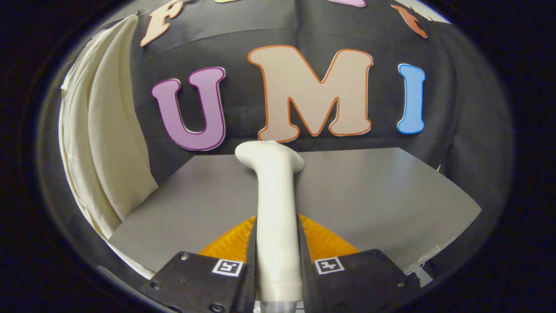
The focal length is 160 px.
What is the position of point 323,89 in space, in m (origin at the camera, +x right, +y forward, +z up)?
(0.127, 0.402, 0.215)

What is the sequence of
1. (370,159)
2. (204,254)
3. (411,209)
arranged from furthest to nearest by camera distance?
(370,159)
(411,209)
(204,254)

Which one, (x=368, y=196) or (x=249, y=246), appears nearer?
(x=249, y=246)

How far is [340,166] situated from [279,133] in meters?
0.251

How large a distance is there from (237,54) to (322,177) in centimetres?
42.6

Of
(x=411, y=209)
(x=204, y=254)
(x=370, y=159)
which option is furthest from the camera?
(x=370, y=159)

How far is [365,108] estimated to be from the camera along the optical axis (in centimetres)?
42.1

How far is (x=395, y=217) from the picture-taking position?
13.2 cm

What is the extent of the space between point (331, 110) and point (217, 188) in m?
0.381

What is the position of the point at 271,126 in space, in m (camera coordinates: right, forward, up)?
(-0.019, 0.460, 0.100)

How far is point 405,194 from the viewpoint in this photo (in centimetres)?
16.7

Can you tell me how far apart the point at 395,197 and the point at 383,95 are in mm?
408

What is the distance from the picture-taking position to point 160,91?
1.300 ft

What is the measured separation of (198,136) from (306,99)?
368 mm

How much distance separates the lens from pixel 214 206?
180mm

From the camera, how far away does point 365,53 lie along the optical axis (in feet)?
1.110

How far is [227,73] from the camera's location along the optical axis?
0.386m

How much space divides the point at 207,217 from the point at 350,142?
46.5cm

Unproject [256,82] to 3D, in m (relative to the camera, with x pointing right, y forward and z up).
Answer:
(-0.061, 0.400, 0.232)

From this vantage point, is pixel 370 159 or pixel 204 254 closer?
pixel 204 254

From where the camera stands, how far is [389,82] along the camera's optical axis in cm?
37.4

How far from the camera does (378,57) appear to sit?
33.8 cm

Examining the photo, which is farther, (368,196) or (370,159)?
(370,159)
